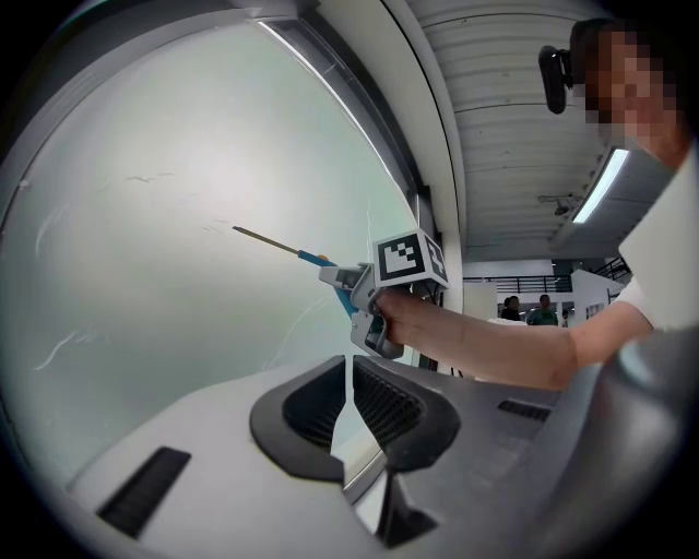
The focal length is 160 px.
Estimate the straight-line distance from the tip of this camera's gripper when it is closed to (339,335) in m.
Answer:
0.348

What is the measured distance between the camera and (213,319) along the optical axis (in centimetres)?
20.3

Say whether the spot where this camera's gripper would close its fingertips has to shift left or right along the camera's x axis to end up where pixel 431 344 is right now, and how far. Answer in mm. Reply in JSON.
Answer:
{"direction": "right", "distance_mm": 97}

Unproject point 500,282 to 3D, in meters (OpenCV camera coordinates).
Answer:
(3.294, 0.123, 2.775)

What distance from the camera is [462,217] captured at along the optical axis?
73.64 inches

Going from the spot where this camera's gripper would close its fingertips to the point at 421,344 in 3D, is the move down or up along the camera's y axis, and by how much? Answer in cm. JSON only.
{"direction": "down", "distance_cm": 3.3}

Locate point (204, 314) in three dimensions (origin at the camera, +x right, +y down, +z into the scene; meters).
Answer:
(-0.205, 0.056, 0.193)

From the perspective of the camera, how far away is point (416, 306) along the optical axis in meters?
0.201

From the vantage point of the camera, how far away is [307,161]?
1.168 ft

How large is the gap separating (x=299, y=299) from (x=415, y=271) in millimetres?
246

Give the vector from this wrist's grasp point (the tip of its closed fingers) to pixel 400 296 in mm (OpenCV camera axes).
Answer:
(63, -27, 102)

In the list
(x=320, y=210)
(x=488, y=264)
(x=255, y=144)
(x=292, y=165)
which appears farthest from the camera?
(x=488, y=264)

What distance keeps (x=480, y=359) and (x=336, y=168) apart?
55.2 centimetres

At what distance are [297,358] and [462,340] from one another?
0.306m

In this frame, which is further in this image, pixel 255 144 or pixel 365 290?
pixel 255 144

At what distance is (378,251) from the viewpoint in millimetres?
205

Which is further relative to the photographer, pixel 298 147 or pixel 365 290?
pixel 298 147

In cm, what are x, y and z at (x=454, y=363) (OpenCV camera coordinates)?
(13.1, 10.5, 16.6)

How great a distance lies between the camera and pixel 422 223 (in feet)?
4.427

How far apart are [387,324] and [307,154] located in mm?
427

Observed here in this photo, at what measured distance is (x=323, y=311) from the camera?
395 millimetres

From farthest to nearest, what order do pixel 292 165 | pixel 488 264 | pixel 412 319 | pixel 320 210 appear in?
pixel 488 264 > pixel 320 210 > pixel 292 165 > pixel 412 319

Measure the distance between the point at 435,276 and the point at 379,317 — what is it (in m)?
0.087

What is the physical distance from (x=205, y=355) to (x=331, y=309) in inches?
11.32

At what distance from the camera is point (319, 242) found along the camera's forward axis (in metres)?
0.388

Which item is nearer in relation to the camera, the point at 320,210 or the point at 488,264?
the point at 320,210

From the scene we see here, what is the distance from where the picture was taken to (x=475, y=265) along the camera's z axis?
115.96 inches
